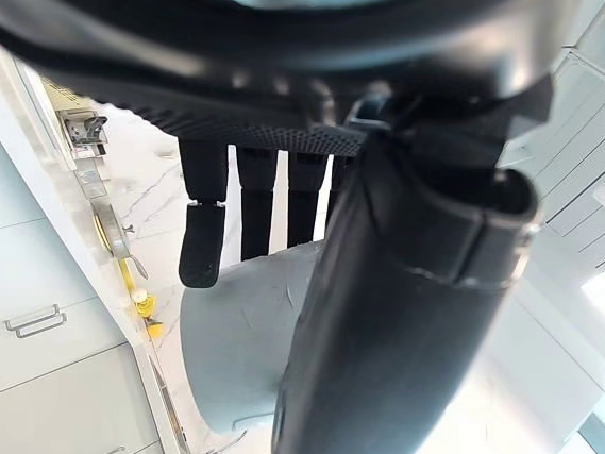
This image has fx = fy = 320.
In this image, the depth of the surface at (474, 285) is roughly 2 in.
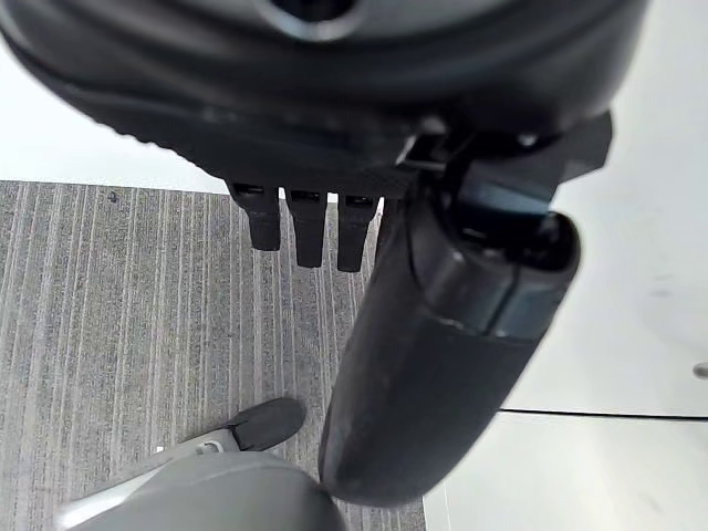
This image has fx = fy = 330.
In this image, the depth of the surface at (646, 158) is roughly 9 in.
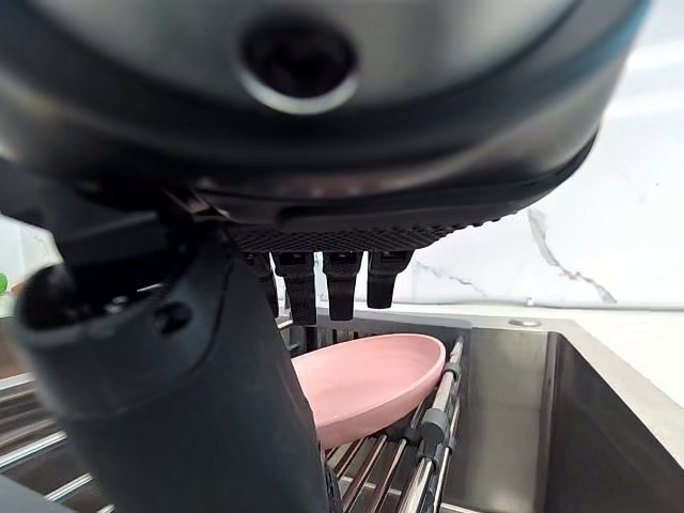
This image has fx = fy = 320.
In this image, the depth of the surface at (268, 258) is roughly 5 in.
